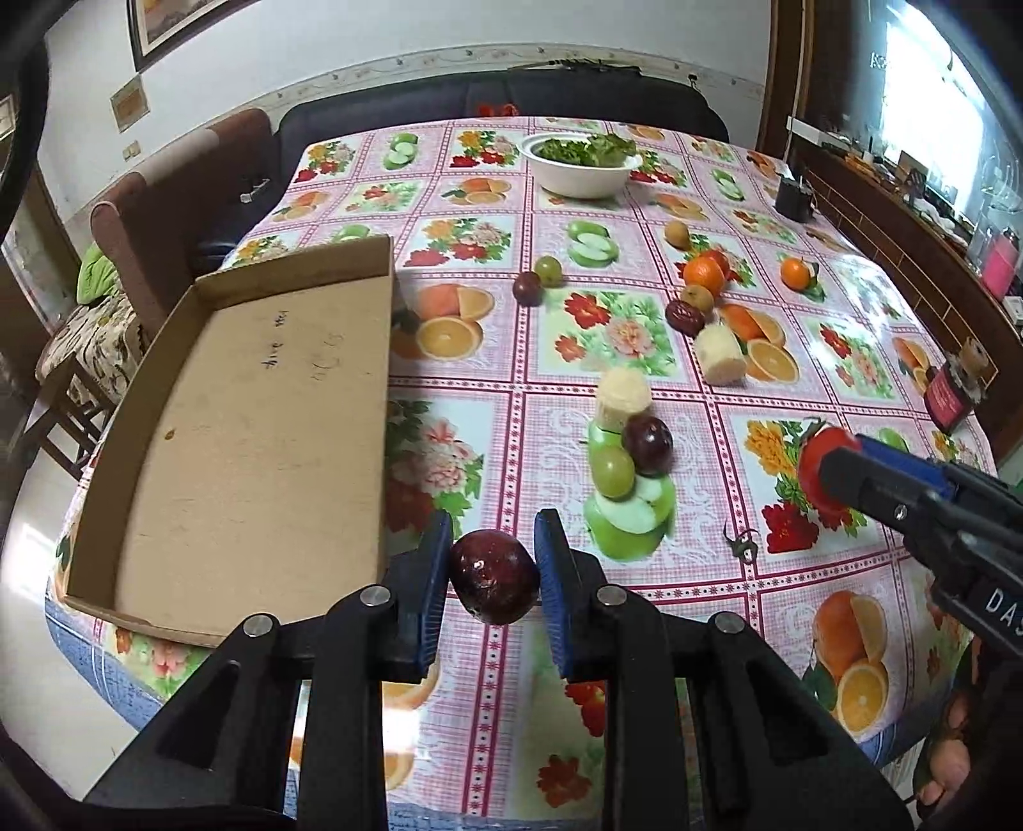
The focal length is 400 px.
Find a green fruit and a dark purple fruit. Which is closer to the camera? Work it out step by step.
Green fruit: pixel (612, 468), depth ≈ 18.2 cm
Dark purple fruit: pixel (495, 578), depth ≈ 9.8 cm
Comparison: 9.8 < 18.2
Closer: dark purple fruit
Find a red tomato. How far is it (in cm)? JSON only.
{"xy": [815, 489], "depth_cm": 11.2}
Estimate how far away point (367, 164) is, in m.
0.47
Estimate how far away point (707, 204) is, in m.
0.41
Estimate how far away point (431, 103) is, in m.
1.12
